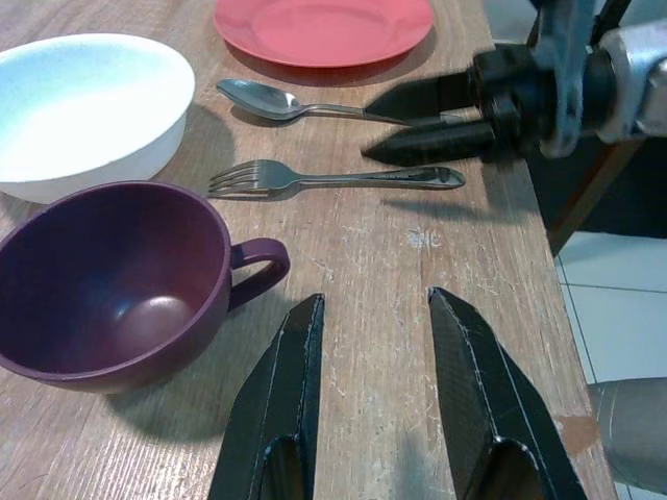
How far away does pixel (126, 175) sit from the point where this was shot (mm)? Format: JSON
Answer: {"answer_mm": 251}
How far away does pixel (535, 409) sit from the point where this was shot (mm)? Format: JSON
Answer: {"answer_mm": 70}
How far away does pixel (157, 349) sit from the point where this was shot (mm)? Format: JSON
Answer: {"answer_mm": 146}
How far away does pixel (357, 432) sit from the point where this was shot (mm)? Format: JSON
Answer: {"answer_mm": 194}
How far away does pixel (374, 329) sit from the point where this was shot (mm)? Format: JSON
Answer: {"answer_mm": 226}
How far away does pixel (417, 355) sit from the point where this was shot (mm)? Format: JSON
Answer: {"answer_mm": 218}
